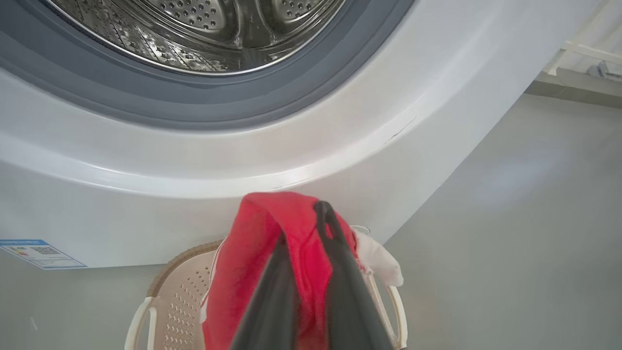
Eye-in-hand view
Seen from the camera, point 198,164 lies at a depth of twenty-four centimetres.
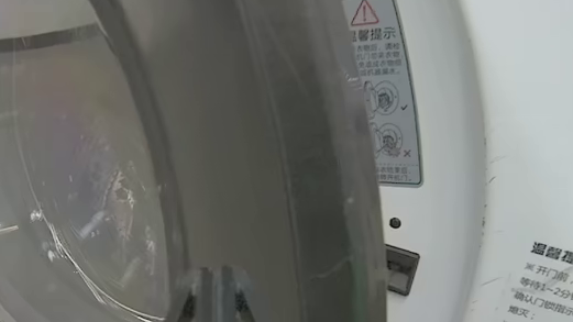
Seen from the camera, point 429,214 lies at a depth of twenty-three centimetres.
